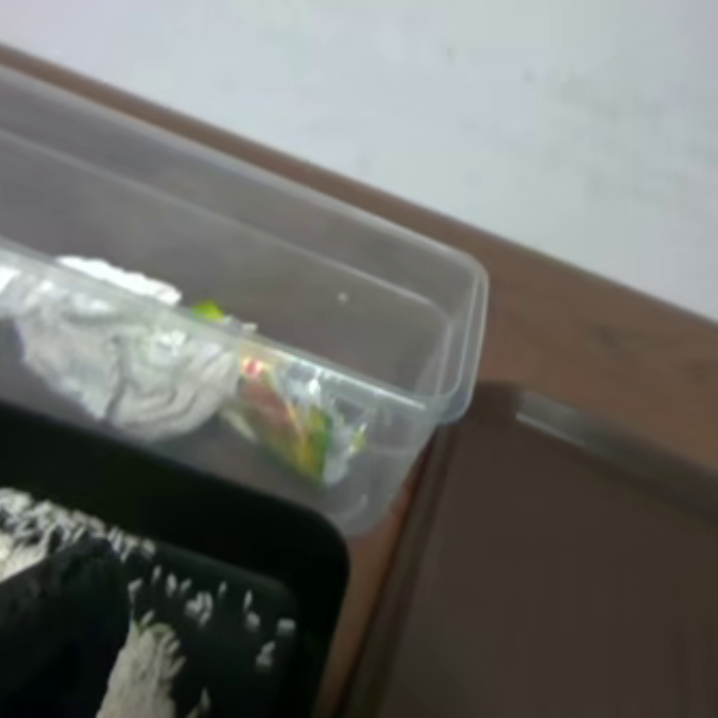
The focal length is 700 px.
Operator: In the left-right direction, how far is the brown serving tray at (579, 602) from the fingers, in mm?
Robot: Right by 63 mm.
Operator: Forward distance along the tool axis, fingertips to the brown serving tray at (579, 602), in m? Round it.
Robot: 0.18 m.
